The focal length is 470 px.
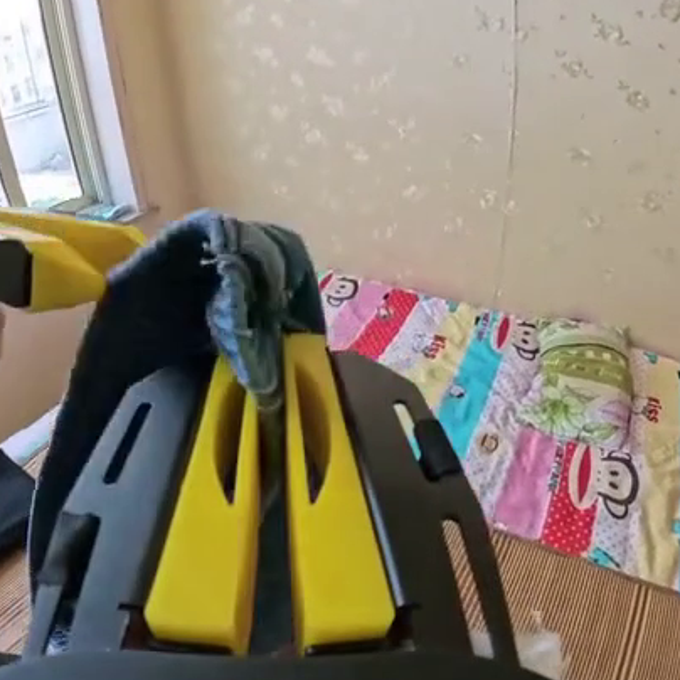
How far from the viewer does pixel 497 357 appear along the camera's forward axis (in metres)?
1.435

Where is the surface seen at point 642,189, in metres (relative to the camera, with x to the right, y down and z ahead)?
(0.894, -0.427, 1.202)

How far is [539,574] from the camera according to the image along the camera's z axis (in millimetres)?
867

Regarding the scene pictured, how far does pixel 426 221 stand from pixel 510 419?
0.745 meters

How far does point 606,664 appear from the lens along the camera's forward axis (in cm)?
68.9

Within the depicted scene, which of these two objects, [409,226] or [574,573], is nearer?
[574,573]

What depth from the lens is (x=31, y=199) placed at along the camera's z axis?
160.1 centimetres

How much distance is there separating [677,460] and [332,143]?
1480 millimetres

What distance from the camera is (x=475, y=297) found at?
65.28 inches

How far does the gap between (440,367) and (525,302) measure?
42.5 cm

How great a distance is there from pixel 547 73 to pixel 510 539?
1.221 m

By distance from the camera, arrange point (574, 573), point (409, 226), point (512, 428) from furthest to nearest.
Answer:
point (409, 226), point (512, 428), point (574, 573)

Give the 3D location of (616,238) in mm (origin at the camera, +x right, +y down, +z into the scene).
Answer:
(855, -303, 1312)

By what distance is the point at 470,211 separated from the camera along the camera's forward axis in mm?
1515

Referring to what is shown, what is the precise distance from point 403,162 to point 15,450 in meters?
1.522

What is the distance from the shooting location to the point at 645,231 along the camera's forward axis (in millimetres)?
1252

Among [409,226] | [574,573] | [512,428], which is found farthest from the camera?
[409,226]

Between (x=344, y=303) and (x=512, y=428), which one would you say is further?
(x=344, y=303)

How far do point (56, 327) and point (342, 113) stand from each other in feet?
4.476

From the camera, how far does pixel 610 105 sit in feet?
3.732

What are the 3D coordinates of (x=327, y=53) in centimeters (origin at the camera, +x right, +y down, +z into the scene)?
(-1.6, -98.8, 146.2)

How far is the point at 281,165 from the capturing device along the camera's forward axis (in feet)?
5.857

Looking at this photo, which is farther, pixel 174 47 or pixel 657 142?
pixel 174 47
